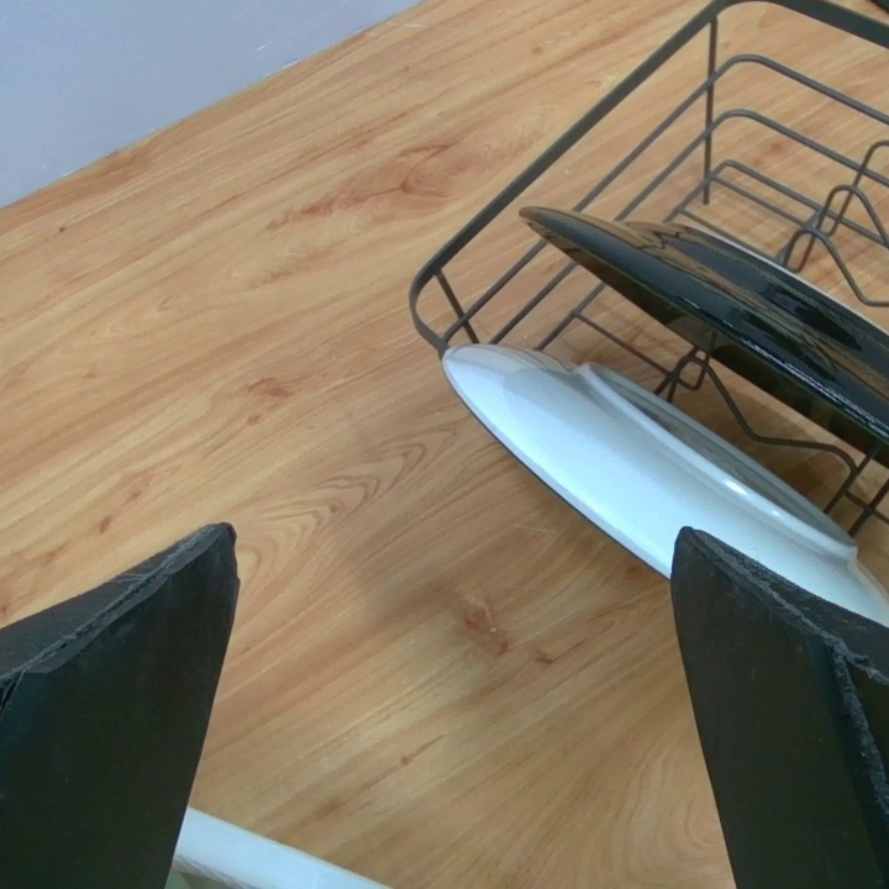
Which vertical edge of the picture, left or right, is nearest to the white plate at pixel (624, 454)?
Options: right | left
right
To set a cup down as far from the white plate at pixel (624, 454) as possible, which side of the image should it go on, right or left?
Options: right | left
left
